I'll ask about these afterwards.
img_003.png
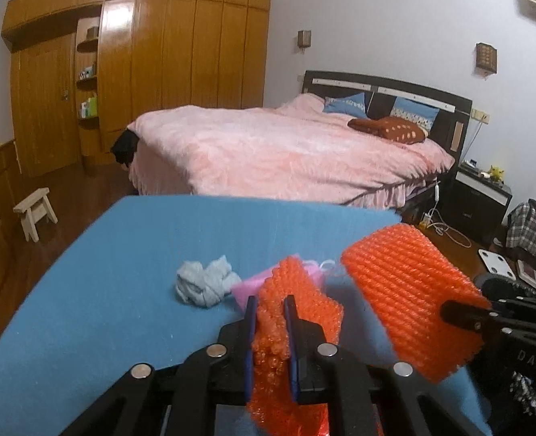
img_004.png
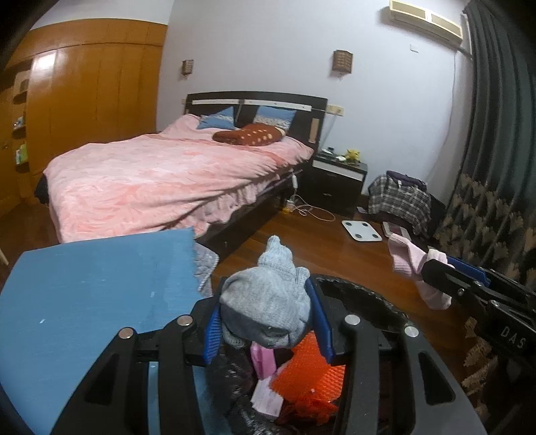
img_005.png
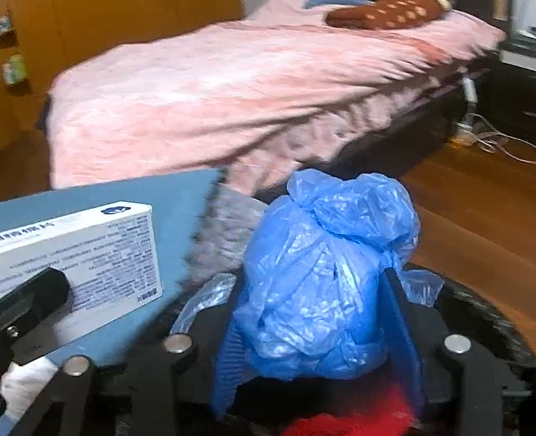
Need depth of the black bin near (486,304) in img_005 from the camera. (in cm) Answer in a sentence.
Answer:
The camera is separated from the black bin near (486,304) in img_005 by 25.8 centimeters.
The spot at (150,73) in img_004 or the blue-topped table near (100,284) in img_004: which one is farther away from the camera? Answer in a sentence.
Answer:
Comparing the blue-topped table near (100,284) in img_004 and the spot at (150,73) in img_004, the more distant object is the spot at (150,73) in img_004.
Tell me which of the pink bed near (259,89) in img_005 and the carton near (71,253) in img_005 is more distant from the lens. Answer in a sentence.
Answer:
Given the pink bed near (259,89) in img_005 and the carton near (71,253) in img_005, the farther one from the lens is the pink bed.
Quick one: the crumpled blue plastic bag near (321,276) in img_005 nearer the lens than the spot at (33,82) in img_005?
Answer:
Yes
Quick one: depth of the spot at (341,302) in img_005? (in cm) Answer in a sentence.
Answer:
The depth of the spot at (341,302) in img_005 is 10.4 centimeters.
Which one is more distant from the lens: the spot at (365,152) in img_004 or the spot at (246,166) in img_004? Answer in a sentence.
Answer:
Between the spot at (365,152) in img_004 and the spot at (246,166) in img_004, the object deeper in the scene is the spot at (365,152) in img_004.
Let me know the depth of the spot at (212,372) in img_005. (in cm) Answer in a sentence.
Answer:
The spot at (212,372) in img_005 is at a depth of 7.4 centimeters.
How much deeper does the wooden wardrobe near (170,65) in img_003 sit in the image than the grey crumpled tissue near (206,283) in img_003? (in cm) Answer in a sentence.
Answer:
Compared with the grey crumpled tissue near (206,283) in img_003, the wooden wardrobe near (170,65) in img_003 is farther from the lens by 213.7 centimeters.
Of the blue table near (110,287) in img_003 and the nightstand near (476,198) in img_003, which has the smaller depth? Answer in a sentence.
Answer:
Checking the blue table near (110,287) in img_003 against the nightstand near (476,198) in img_003, the one with less depth is the blue table.
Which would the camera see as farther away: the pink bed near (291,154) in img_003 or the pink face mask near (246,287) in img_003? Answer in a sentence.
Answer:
Of the pink bed near (291,154) in img_003 and the pink face mask near (246,287) in img_003, the more distant from the viewpoint is the pink bed.
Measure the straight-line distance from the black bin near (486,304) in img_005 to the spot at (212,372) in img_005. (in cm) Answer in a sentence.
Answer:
The Euclidean distance from the black bin near (486,304) in img_005 to the spot at (212,372) in img_005 measures 27.7 centimeters.
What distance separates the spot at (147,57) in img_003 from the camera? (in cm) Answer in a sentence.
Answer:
The spot at (147,57) in img_003 is at a depth of 215.3 centimeters.
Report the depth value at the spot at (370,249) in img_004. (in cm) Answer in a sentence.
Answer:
The z-distance from the camera to the spot at (370,249) in img_004 is 137.1 centimeters.
